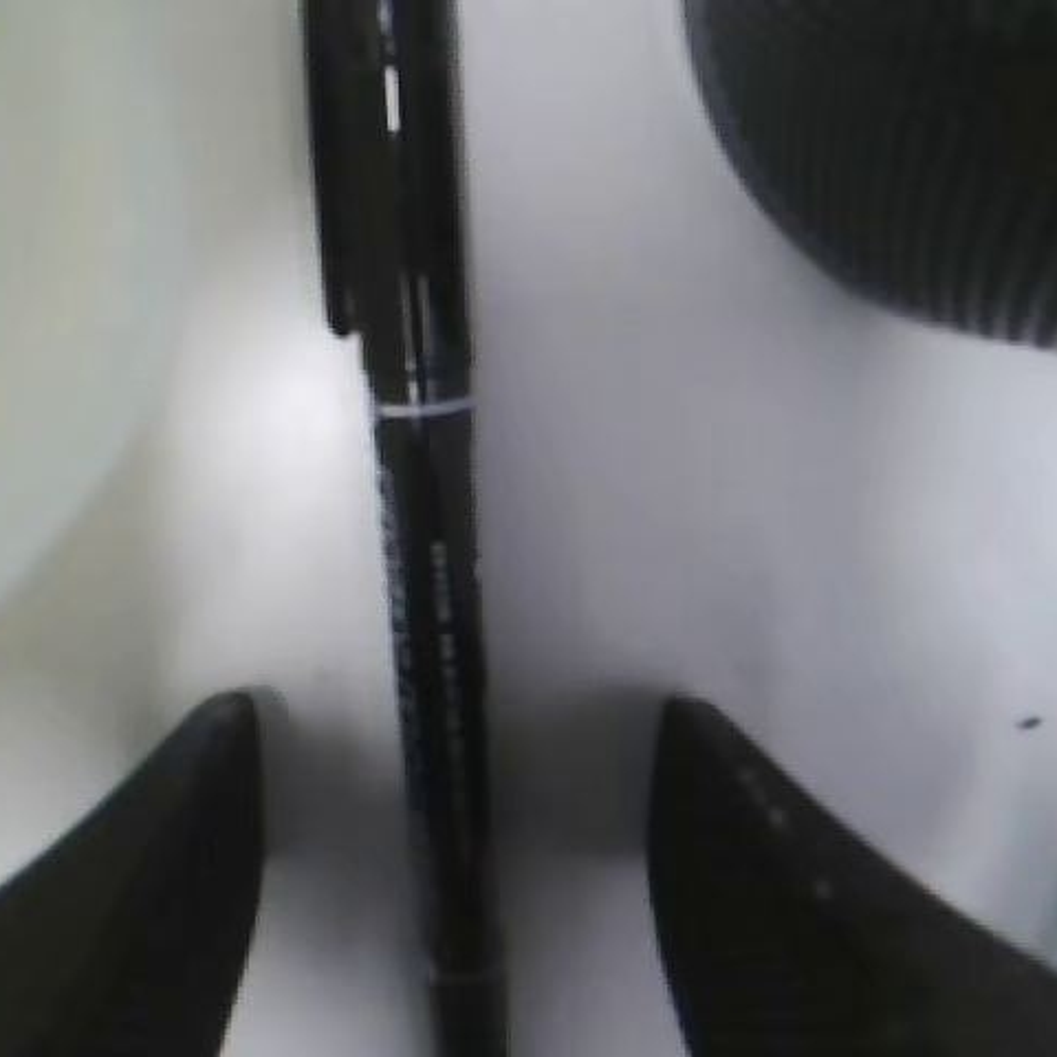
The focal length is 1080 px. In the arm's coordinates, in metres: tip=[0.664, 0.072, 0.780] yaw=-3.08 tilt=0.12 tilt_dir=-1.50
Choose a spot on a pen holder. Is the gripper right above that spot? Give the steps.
Pen holder: at (936, 157)
Going straight down, the gripper lands at: (454, 806)
Error right in the image: about 0.033 m
Error up in the image: about 0.068 m
Image right, in the arm's axes = (cos(yaw), sin(yaw)) = (cos(-3.08), sin(-3.08)) = (-0.998, -0.062)
Image up, in the arm's axes = (-sin(yaw), cos(yaw)) = (0.062, -0.998)
Move = error right * image right + error up * image up = 0.033 * (-0.998, -0.062) + 0.068 * (0.062, -0.998) = (-0.029, -0.070) m
Goal = tip + move = (0.664, 0.072) + (-0.029, -0.070) = (0.635, 0.002) m
Distance to move = sqrt((-0.029)^2 + (-0.070)^2) = 0.076 m
Lined up (within 0.02 m)? 0.076 >= 0.02, so no
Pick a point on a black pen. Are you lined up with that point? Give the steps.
Black pen: at (423, 551)
Going straight down, the gripper lands at: (454, 806)
Error right in the image: about -0.003 m
Error up in the image: about 0.029 m
Image right, in the arm's axes = (cos(yaw), sin(yaw)) = (cos(-3.08), sin(-3.08)) = (-0.998, -0.062)
Image up, in the arm's axes = (-sin(yaw), cos(yaw)) = (0.062, -0.998)
Move = error right * image right + error up * image up = -0.003 * (-0.998, -0.062) + 0.029 * (0.062, -0.998) = (0.005, -0.029) m
Goal = tip + move = (0.664, 0.072) + (0.005, -0.029) = (0.669, 0.043) m
Distance to move = sqrt(0.005^2 + (-0.029)^2) = 0.029 m
Lined up (within 0.02 m)? 0.029 >= 0.02, so no
